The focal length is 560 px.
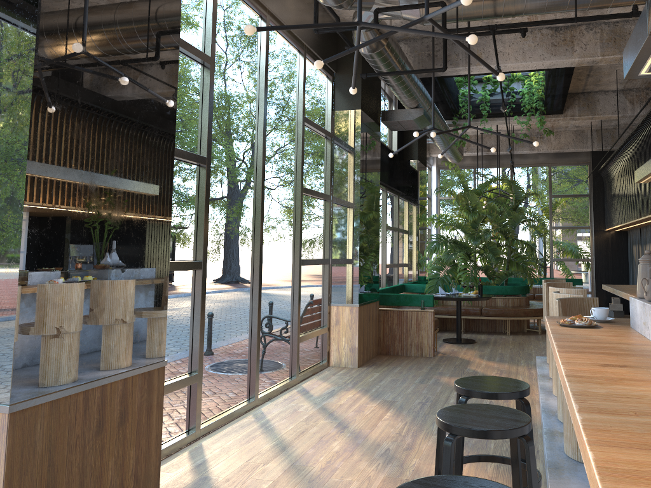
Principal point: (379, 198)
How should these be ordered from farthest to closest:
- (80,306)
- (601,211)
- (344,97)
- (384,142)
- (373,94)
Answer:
(601,211), (384,142), (373,94), (344,97), (80,306)

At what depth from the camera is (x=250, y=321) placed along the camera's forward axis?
5224 millimetres

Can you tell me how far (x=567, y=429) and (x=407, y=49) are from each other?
227 inches

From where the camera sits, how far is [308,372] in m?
6.42

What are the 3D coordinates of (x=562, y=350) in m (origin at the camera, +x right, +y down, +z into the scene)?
(0.69, 0.57, 2.11)

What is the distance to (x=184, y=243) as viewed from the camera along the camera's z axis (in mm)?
4230

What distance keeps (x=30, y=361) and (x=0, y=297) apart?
0.30m

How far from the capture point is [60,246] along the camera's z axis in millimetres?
2559

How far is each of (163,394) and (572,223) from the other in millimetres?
12713

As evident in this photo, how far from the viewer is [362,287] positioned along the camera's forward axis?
7.27 m

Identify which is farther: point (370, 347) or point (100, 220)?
point (370, 347)

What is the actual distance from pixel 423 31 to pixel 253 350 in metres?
3.35

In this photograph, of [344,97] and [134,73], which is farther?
[344,97]

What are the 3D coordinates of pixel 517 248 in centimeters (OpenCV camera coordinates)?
(359, 129, 1464)

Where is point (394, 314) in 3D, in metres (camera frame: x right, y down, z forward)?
(0.22, 1.63, 7.96)

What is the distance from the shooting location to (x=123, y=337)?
2.94 metres

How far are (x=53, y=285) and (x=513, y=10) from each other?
4104 mm

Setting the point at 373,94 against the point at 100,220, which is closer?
the point at 100,220

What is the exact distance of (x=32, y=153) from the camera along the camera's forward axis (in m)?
2.42

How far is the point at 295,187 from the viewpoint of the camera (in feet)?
20.7

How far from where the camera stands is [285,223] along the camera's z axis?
602 cm

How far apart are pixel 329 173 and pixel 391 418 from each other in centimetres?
336

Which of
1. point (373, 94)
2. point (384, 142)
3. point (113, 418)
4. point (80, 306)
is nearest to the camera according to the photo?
point (80, 306)
